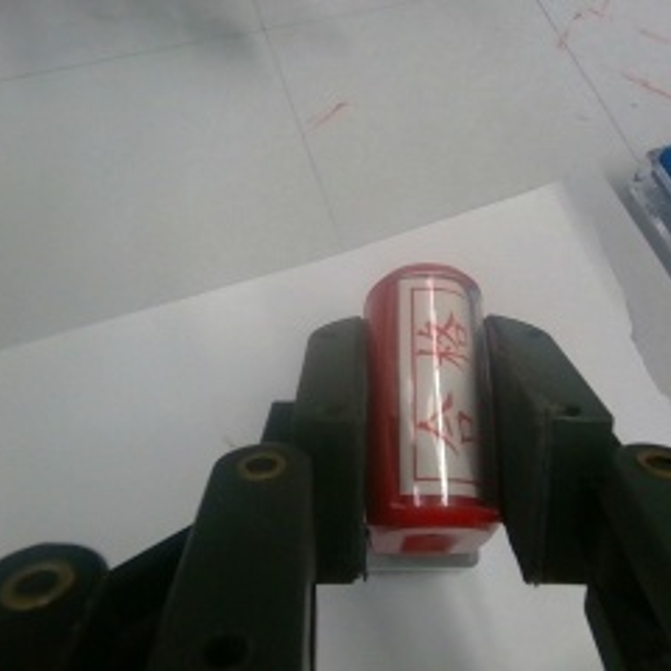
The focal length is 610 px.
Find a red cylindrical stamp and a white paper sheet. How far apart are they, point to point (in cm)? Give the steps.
Red cylindrical stamp: at (431, 473), depth ~ 8.4 cm
White paper sheet: at (118, 401), depth ~ 13.9 cm
Difference across the image ~ 6.6 cm
Depth difference = 13.9 - 8.4 = 5.5 cm
Distance = sqrt(difference across the image**2 + depth difference**2) = sqrt(6.6**2 + 5.5**2) = 8.6 cm
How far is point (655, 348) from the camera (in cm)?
15.2
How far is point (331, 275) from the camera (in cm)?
15.1
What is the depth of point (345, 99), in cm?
18.4
